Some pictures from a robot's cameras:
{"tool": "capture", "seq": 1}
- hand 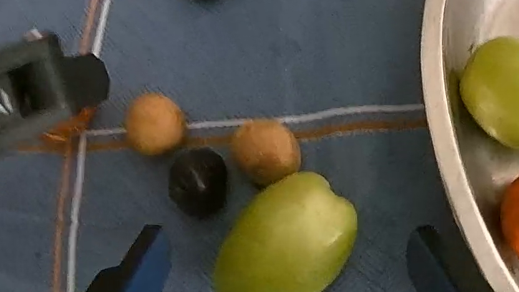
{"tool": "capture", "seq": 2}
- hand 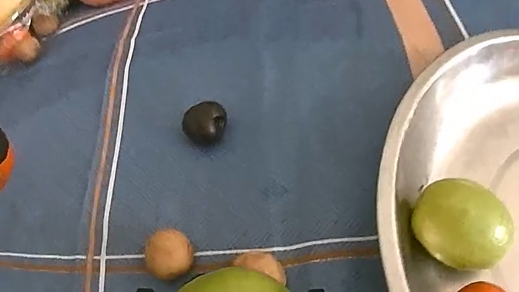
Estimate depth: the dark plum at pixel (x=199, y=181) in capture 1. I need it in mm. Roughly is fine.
133
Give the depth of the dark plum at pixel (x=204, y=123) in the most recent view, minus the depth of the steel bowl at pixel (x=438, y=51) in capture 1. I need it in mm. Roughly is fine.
103
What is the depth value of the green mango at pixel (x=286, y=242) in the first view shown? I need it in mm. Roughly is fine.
108
